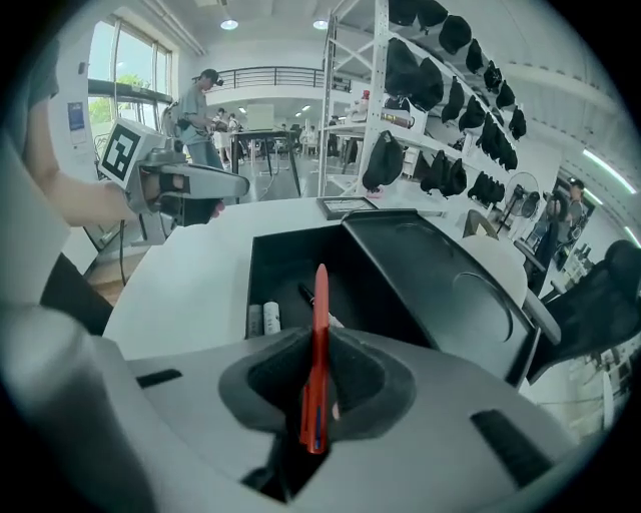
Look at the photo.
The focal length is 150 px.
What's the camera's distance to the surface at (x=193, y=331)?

13.7 centimeters

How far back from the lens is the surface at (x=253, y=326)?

13.3 centimeters

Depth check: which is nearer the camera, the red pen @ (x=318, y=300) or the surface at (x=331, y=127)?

the red pen @ (x=318, y=300)

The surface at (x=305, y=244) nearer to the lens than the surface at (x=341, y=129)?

yes

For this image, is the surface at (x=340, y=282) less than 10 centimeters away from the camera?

no

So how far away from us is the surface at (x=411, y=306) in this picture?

10.6 centimeters

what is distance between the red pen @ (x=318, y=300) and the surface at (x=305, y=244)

10.4 centimeters

